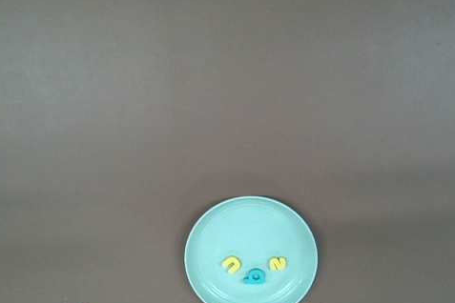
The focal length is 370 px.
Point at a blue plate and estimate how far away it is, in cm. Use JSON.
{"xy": [246, 232], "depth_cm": 56.6}
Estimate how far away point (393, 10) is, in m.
0.497
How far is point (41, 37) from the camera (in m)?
0.529
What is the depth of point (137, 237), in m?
0.580
